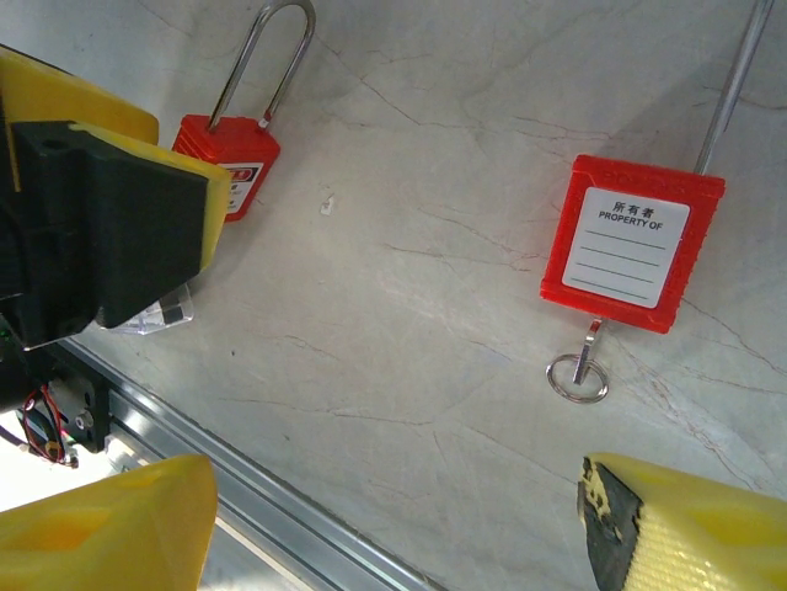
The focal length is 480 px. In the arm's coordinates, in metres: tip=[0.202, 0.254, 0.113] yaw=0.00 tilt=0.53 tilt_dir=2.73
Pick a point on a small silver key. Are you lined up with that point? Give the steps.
Small silver key: pixel (590, 341)
Where the gripper would land: (525, 327)
Error right in the image ≈ 0.025 m
Error up in the image ≈ 0.006 m (measured in the arm's xy plane; from this camera angle, the point appears below the landing spot)
Image right, in the arm's axes = (cos(yaw), sin(yaw)) = (cos(0.00), sin(0.00)) = (1.000, 0.000)
Image up, in the arm's axes = (-sin(yaw), cos(yaw)) = (0.000, 1.000)
Move = error right × image right + error up × image up = 0.025 × (1.000, 0.000) + 0.006 × (0.000, 1.000) = (0.025, 0.006) m
Target = tip + move = (0.202, 0.254) + (0.025, 0.006) = (0.227, 0.260) m
Length of the move = √(0.025² + 0.006²) = 0.026 m
Lined up (within 0.02 m)? 0.026 ≥ 0.02, so no
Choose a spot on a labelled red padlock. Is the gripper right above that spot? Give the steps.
Labelled red padlock: pixel (631, 240)
Where the gripper would land: (525, 327)
Error right in the image ≈ 0.033 m
Error up in the image ≈ 0.038 m
Image right, in the arm's axes = (cos(yaw), sin(yaw)) = (cos(0.00), sin(0.00)) = (1.000, 0.000)
Image up, in the arm's axes = (-sin(yaw), cos(yaw)) = (0.000, 1.000)
Move = error right × image right + error up × image up = 0.033 × (1.000, 0.000) + 0.038 × (0.000, 1.000) = (0.033, 0.038) m
Target = tip + move = (0.202, 0.254) + (0.033, 0.038) = (0.235, 0.292) m
Length of the move = √(0.033² + 0.038²) = 0.050 m
Lined up (within 0.02 m)? 0.050 ≥ 0.02, so no
